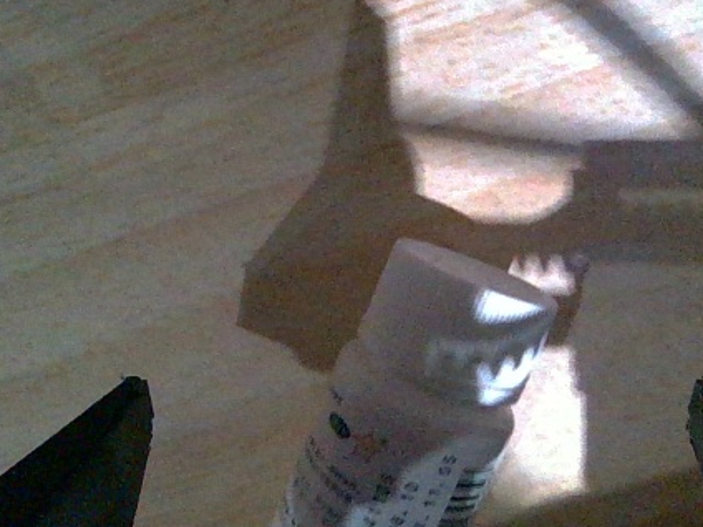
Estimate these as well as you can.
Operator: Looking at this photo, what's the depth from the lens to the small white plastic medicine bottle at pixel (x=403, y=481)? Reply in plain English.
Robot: I'd estimate 9 cm.
